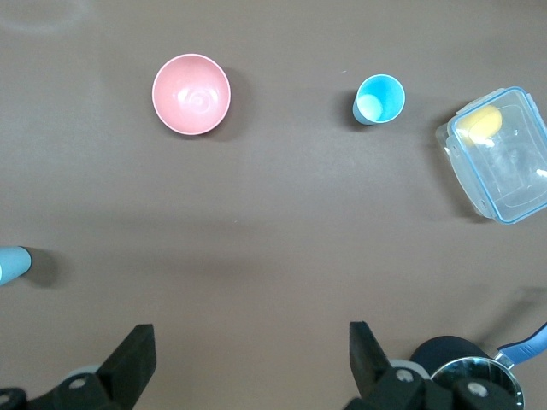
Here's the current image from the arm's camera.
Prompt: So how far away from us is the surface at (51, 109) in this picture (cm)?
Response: 60.8 cm.

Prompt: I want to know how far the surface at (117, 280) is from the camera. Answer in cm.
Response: 63.6 cm.

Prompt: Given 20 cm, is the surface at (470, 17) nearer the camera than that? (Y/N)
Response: N.

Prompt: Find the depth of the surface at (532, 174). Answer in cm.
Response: 54.5 cm.

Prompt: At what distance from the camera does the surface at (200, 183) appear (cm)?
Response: 61.4 cm.

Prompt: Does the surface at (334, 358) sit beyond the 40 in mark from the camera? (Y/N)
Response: N.

